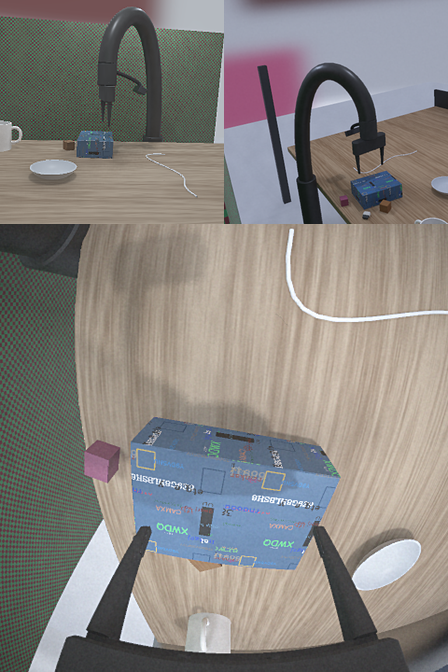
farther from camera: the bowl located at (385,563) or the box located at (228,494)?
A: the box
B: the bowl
B
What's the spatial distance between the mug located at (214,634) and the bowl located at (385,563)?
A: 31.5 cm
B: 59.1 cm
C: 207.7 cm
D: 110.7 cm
A
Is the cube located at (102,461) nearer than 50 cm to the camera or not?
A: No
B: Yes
B
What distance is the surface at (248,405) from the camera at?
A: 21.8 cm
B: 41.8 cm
A
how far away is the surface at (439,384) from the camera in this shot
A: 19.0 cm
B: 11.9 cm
A
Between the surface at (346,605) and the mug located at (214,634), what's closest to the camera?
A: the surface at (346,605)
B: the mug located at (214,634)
A
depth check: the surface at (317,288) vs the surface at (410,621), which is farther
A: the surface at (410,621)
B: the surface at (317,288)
A
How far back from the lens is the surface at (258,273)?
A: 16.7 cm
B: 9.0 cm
A
